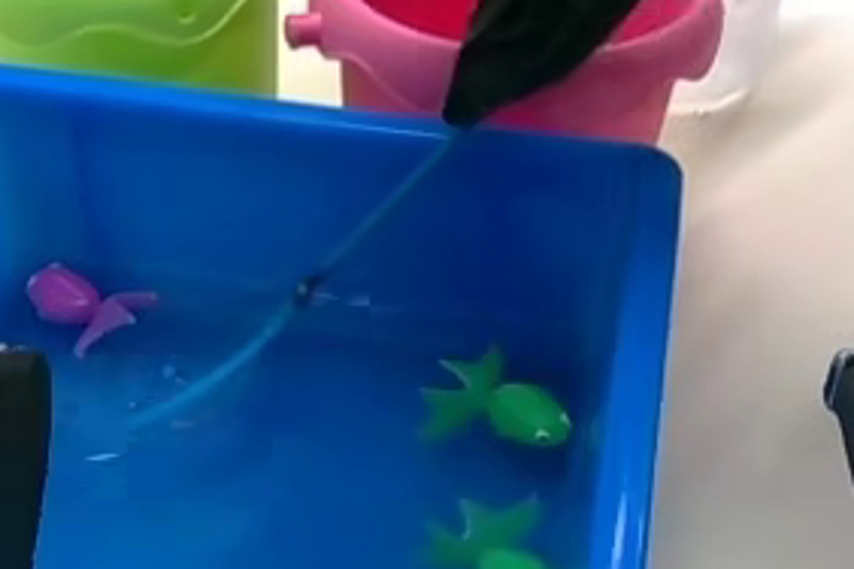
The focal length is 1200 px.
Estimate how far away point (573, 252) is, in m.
0.28
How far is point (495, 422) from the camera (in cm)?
29.1
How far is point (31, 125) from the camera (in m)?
0.30
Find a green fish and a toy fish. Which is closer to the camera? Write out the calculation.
Green fish: pixel (522, 407), depth ≈ 28.7 cm
Toy fish: pixel (62, 298), depth ≈ 32.2 cm
Depths: 28.7 < 32.2
Closer to the camera: green fish
